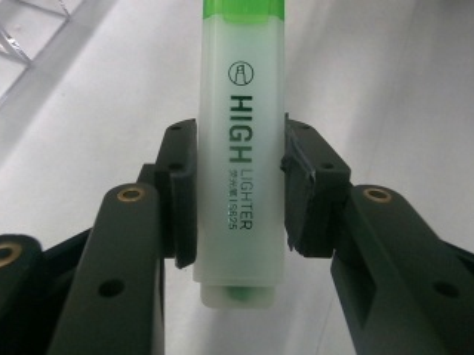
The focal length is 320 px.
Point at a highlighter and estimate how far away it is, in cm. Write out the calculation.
Location: (237, 272)
Opposite edges: (199, 153), (282, 153)
Apparent size = 282 - 199 = 83 px
Real size: about 2.2 cm
Depth = focal length * real size / apparent size = 320 * 2.2 / 83 = 8.5 cm
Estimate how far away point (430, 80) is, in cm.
17.7
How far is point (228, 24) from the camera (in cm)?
8.1
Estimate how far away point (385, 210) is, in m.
0.07
